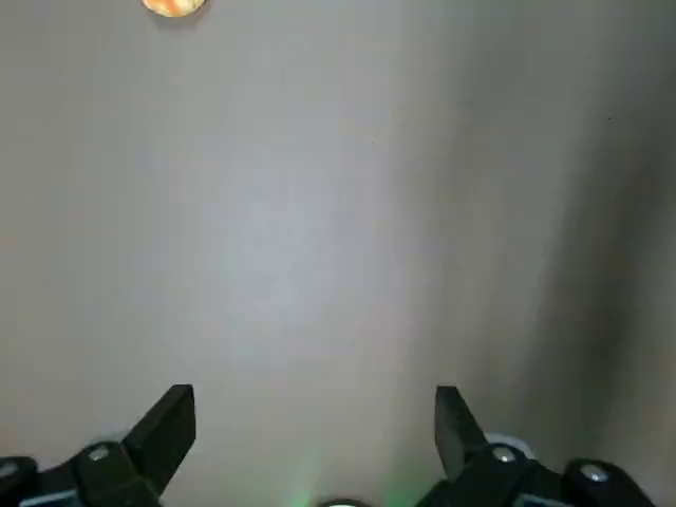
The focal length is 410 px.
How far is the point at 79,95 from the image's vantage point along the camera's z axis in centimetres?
54.2

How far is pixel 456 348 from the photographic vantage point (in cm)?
60.6

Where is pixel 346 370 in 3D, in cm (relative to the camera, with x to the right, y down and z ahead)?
(1.1, 16.9, 62.4)

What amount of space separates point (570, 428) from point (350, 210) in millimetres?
481

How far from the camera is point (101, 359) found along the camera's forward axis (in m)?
0.642

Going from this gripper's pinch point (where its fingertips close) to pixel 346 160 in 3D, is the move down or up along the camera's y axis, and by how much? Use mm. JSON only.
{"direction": "up", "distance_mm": 183}

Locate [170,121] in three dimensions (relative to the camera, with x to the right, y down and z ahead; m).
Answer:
(-0.226, -0.184, 0.545)

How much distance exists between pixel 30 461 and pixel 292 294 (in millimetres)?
501

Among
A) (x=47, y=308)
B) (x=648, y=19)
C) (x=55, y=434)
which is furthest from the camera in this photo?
(x=55, y=434)

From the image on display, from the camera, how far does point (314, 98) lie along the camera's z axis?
528mm

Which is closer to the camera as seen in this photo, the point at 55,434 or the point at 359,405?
the point at 359,405

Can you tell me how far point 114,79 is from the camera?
21.06 inches

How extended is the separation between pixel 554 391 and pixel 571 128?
0.381 metres

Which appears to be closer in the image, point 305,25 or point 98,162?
point 305,25

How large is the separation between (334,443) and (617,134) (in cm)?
60.0

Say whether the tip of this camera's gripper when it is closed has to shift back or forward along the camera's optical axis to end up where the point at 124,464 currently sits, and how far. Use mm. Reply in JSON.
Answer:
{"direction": "back", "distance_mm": 63}

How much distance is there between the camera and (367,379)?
62.7 centimetres

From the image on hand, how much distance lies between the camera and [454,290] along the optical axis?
1.915ft

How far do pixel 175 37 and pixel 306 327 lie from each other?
0.427 m

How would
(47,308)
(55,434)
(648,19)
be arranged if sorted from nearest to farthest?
(648,19)
(47,308)
(55,434)

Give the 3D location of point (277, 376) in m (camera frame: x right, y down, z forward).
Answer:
(-0.097, 0.181, 0.633)

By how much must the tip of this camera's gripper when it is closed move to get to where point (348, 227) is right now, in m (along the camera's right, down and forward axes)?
(0.020, -0.095, 0.413)

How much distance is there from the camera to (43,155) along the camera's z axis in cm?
56.5

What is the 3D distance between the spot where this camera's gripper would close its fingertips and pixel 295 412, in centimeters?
53.2

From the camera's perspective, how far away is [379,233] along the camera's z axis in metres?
0.569

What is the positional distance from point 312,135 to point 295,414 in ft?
1.395

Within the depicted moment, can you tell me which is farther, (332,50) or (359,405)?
(359,405)
